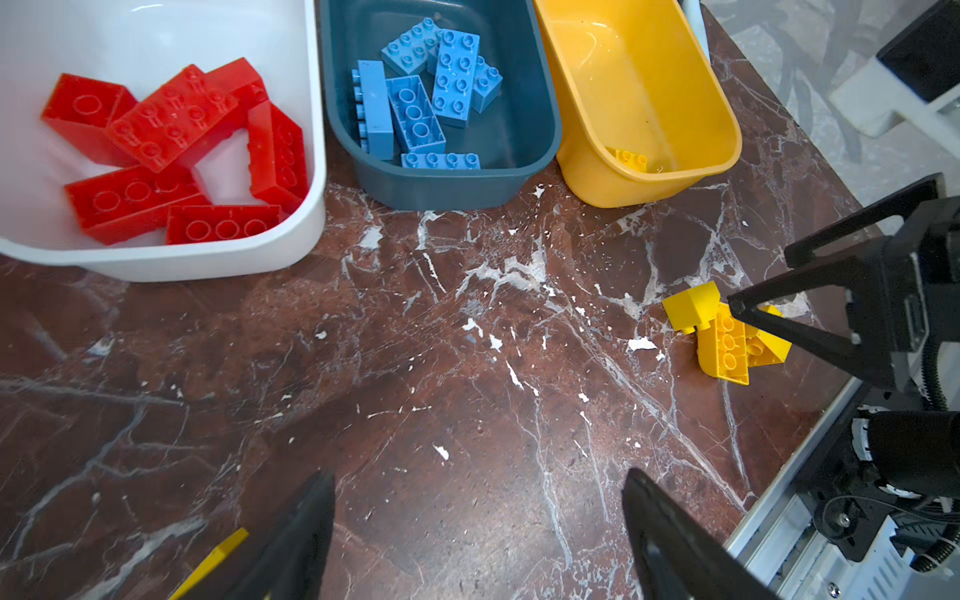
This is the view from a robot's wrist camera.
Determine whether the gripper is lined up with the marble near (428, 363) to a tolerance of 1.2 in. No.
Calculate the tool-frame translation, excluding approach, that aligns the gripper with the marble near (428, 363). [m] The in-plane displacement from the gripper axis to the marble near (428, 363) amounts to 0.034 m to the left and 0.063 m down.
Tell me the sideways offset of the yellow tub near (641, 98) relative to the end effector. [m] 0.189 m to the right, more or less.
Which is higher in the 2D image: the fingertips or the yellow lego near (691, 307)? The yellow lego near (691, 307) is higher in the 2D image.
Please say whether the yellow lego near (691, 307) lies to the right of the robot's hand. Yes.
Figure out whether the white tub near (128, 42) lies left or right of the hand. The white tub near (128, 42)? left.
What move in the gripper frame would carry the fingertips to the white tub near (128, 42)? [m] The hand-frame displacement from the fingertips to the white tub near (128, 42) is 0.260 m to the left, 0.136 m up and 0.249 m forward.
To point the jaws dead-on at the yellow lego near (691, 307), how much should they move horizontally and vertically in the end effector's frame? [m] It's 0.183 m to the right and 0.045 m down in the gripper's frame.
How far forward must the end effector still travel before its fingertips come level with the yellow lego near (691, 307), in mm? About 187 mm.
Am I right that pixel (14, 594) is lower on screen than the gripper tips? Yes.
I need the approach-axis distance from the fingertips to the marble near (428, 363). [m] That'd be 0.140 m.
